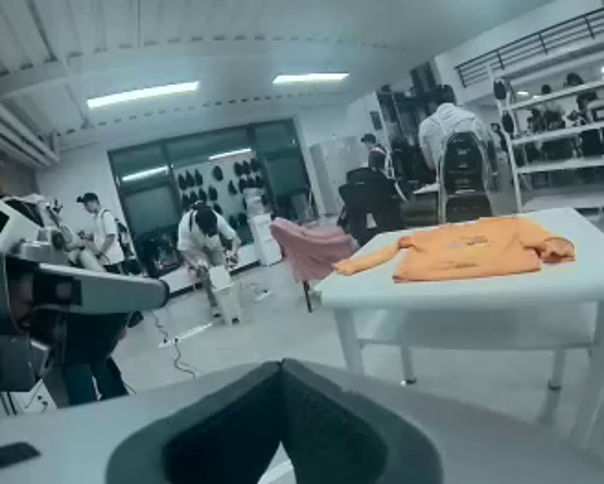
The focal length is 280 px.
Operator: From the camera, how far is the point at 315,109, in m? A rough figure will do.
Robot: The camera is 5.24m from the point at 315,109.
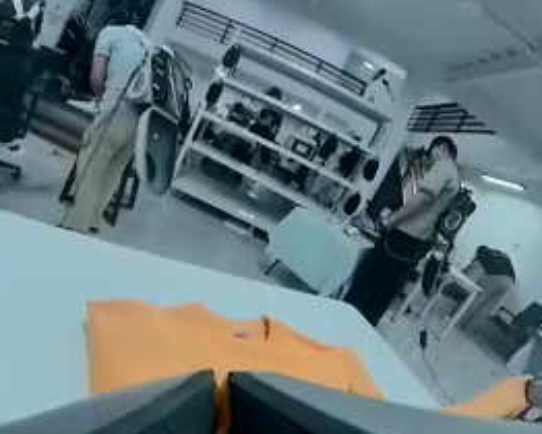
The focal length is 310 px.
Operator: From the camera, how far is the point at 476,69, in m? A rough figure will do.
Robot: The camera is 3.04m from the point at 476,69.
